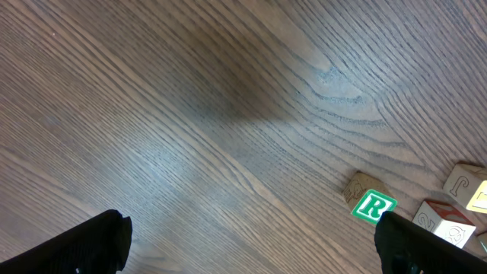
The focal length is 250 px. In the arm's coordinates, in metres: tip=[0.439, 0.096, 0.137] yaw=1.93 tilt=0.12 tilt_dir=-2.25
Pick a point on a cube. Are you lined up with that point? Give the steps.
Cube: pixel (438, 217)
Going straight down, the gripper lands at: (253, 120)
Gap right in the image ≈ 0.171 m
Gap up in the image ≈ -0.079 m
Image right, in the arm's axes = (cos(yaw), sin(yaw)) = (cos(1.93), sin(1.93)) = (-0.352, 0.936)
Image up, in the arm's axes = (-sin(yaw), cos(yaw)) = (-0.936, -0.352)
Move = gap right × image right + gap up × image up = 0.171 × (-0.352, 0.936) + (-0.079) × (-0.936, -0.352) = (0.014, 0.188) m
New position = tip + move = (0.439, 0.096) + (0.014, 0.188) = (0.453, 0.284) m
Length of the move = √(0.014² + 0.188²) = 0.189 m
Lined up (within 0.02 m)? 0.189 ≥ 0.02, so no
